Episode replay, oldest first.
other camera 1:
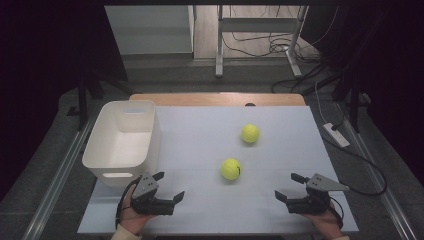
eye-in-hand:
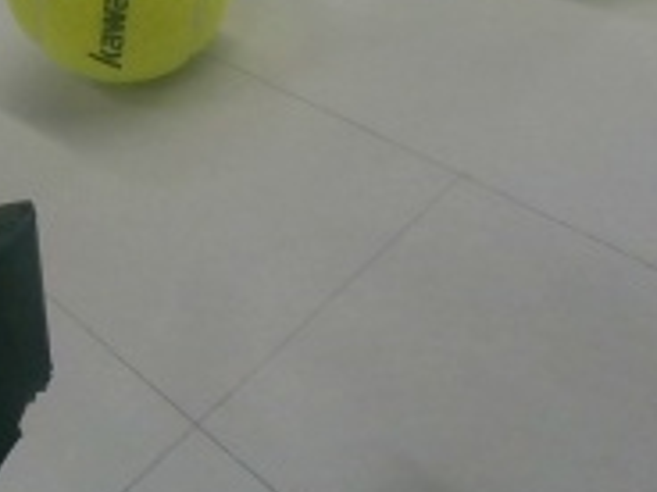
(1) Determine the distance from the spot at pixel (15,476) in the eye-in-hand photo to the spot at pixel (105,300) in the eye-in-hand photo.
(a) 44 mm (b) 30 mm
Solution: (a)
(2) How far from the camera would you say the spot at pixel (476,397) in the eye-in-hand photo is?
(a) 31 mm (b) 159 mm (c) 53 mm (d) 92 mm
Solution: (b)
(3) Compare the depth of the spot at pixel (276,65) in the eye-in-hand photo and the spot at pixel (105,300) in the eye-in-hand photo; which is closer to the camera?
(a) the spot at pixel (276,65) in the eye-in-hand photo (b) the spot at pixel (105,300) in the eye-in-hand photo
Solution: (b)
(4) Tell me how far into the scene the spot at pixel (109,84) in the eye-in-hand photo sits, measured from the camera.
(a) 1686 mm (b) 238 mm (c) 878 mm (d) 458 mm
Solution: (b)
